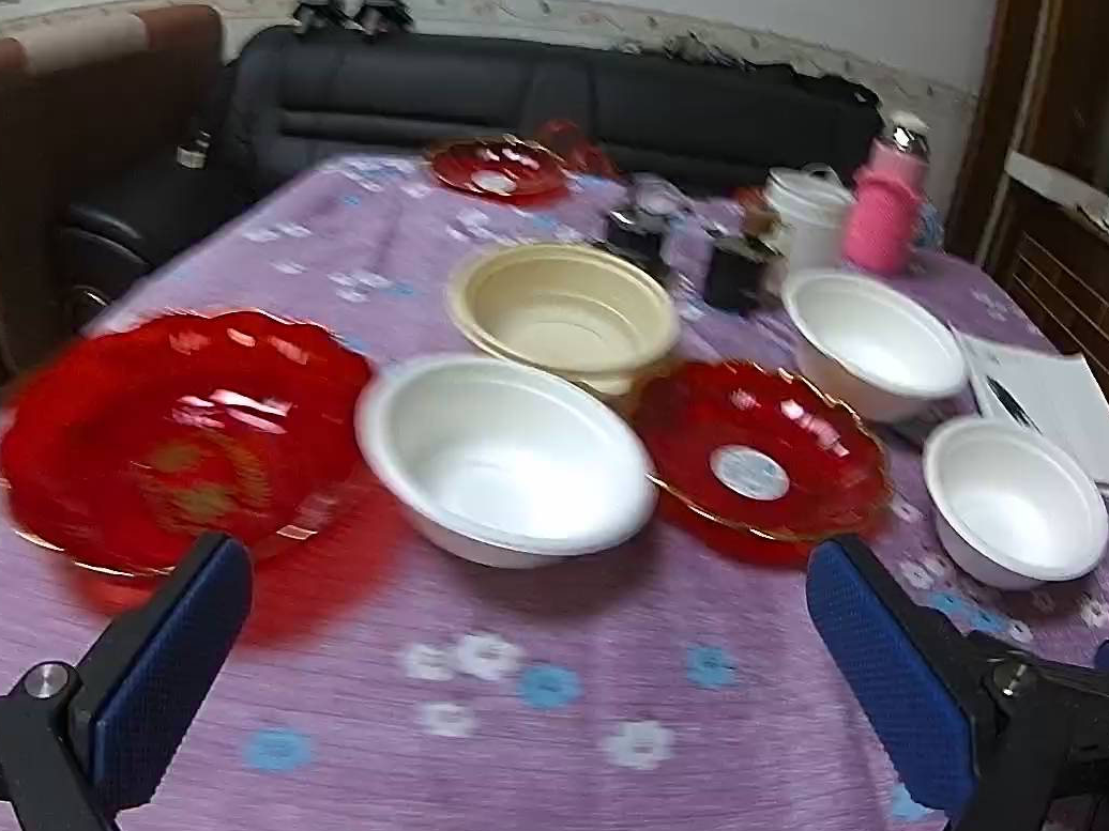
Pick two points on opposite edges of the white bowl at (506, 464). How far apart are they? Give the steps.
Actual size ≈ 13.5 cm
Edges: (357, 429), (653, 500)
Size in the image = √((653 − 357)² + (500 − 429)²) = 304 px
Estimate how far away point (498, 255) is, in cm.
46.0
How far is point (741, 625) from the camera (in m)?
0.27
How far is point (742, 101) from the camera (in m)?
1.55
